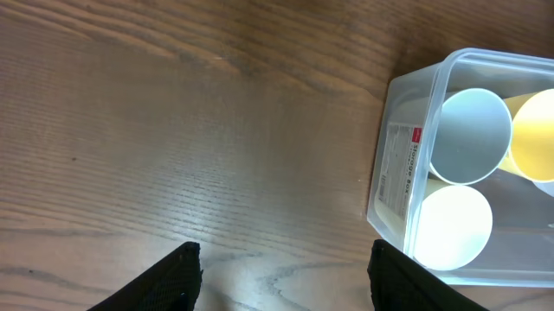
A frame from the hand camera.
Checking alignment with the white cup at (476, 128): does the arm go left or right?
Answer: right
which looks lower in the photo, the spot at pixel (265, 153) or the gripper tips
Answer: The gripper tips.
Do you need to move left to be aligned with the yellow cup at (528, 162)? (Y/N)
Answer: N.
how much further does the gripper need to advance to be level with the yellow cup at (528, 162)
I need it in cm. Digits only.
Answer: 14.0
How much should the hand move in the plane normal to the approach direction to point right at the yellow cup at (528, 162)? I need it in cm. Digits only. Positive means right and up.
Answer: 21.3, -3.7
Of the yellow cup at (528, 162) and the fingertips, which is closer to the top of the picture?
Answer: The yellow cup at (528, 162).
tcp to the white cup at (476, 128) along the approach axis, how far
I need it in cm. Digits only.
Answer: 15.8
